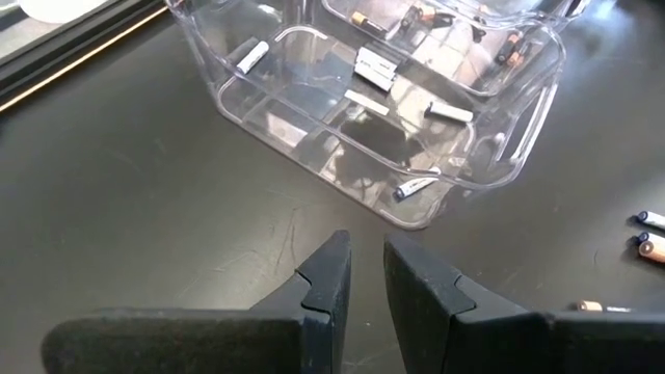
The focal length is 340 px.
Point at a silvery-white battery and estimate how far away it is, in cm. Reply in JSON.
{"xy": [245, 63], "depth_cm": 31.3}
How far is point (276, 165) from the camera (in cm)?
28.5
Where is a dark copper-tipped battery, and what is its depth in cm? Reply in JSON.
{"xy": [361, 21], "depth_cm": 36.4}
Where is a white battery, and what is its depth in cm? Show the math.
Position in the image: (440, 108)
Edge pixels: (428, 106), (472, 117)
Size in pixels = sqrt((472 - 428)**2 + (117 - 106)**2) = 45 px
Physical size ~ 4.4 cm
Depth = focal length * physical size / size in pixels = 340 * 4.4 / 45 = 33.2 cm
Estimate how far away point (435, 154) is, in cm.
30.8
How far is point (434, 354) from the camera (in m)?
0.065
